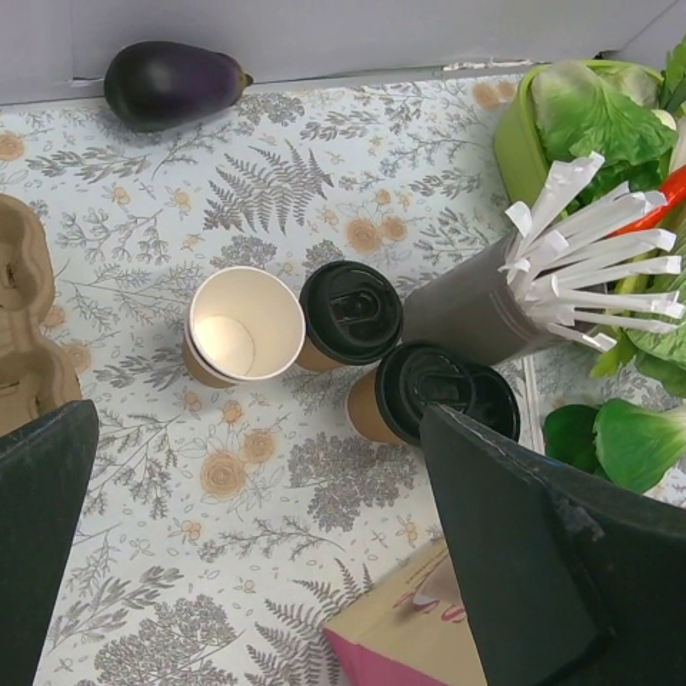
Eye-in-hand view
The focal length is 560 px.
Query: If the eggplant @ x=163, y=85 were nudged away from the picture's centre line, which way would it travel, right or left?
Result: Left.
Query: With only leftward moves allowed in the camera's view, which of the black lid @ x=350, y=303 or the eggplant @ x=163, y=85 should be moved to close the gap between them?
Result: The black lid.
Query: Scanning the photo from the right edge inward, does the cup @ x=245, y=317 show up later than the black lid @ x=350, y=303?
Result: Yes.
